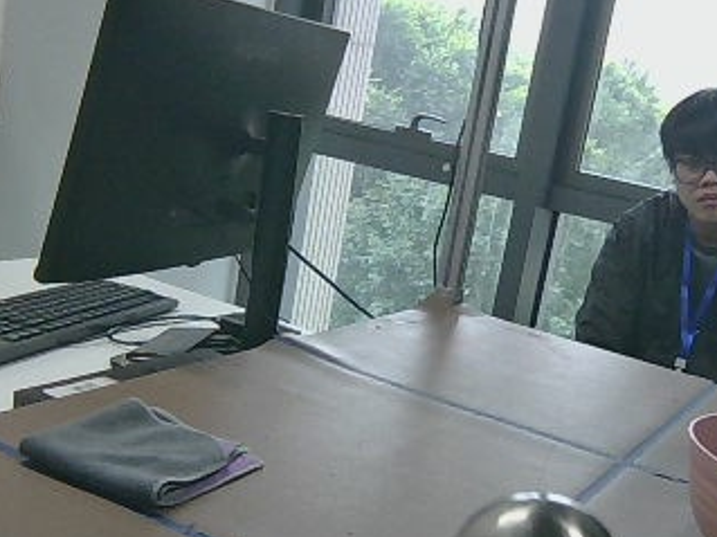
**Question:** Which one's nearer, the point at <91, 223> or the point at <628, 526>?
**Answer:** The point at <628, 526>.

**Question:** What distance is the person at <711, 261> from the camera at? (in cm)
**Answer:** 196 cm.

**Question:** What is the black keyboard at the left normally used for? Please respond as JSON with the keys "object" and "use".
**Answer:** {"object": "keyboard", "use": "typing text and commands into a computer"}

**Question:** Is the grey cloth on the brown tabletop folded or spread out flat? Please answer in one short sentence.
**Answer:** The grey cloth is folded.

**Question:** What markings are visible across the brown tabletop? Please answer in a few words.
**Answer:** Straight blue lines

